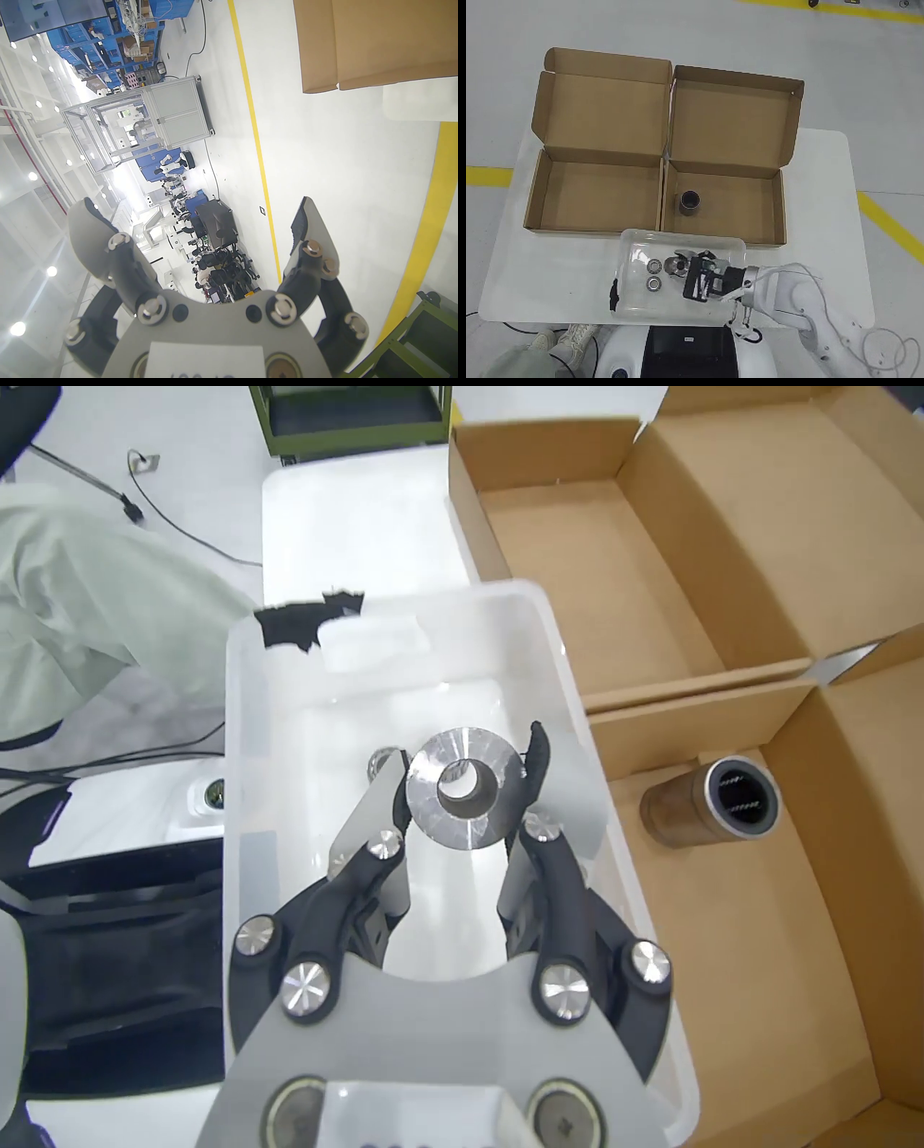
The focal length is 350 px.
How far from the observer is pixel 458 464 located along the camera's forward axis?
308 mm

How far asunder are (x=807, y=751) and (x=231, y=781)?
39.3 cm

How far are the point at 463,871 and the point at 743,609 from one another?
12.88 inches

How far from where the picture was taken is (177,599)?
0.47m

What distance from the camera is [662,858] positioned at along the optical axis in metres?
0.26

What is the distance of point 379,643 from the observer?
242 millimetres

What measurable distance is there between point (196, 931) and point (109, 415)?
8.174ft

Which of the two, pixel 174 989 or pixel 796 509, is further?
pixel 174 989

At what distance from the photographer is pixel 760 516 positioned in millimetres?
281

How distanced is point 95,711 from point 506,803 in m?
1.29

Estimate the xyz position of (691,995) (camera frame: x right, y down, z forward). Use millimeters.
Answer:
(167, 168, 226)

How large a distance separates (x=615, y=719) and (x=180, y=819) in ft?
1.85

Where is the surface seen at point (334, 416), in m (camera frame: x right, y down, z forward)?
(-0.430, -1.243, 1.201)

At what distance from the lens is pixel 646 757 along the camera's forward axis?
0.847 feet

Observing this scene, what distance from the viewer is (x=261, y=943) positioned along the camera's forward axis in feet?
0.23

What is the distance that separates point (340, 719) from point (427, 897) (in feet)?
0.52

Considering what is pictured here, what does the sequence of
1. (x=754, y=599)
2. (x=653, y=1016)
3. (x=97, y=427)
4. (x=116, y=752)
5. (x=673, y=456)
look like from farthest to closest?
(x=97, y=427)
(x=116, y=752)
(x=673, y=456)
(x=754, y=599)
(x=653, y=1016)

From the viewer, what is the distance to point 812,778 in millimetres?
246

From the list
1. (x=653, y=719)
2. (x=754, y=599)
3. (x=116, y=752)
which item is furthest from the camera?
(x=116, y=752)

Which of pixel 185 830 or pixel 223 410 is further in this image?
pixel 223 410

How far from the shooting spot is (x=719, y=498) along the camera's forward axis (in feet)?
0.96

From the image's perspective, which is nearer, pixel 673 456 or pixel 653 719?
pixel 653 719

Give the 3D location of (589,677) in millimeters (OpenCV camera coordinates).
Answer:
(123, -69, 305)
